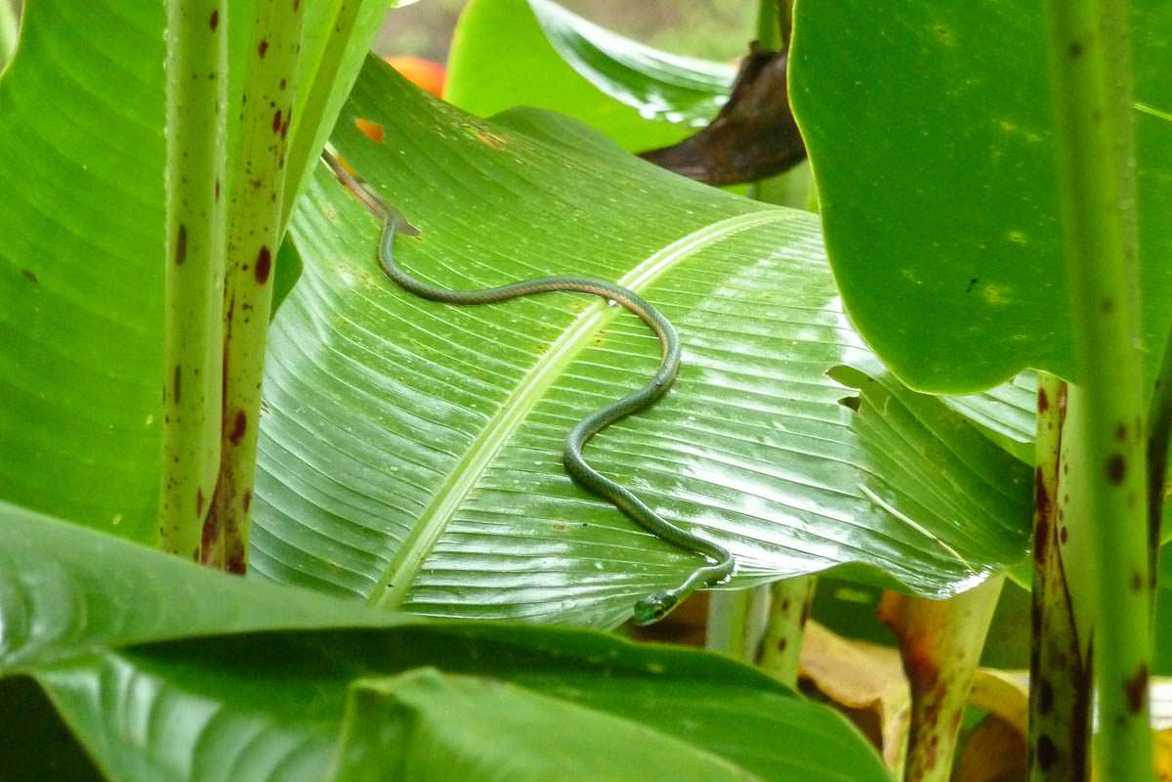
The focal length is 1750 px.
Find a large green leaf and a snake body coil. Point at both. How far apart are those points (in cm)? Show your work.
Large green leaf: at (510, 386), depth ≈ 112.1 cm
Snake body coil: at (591, 421), depth ≈ 107.7 cm
Offset in the image plane ≈ 5.6 cm
Depth offset = 112.1 - 107.7 = 4.4 cm
Straight-line distance = sqrt(offset in the image plane^2 + depth offset^2) = sqrt(5.6^2 + 4.4^2) = 7.1 cm
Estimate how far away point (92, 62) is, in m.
0.94
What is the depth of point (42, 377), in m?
0.95
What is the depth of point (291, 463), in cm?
105.0
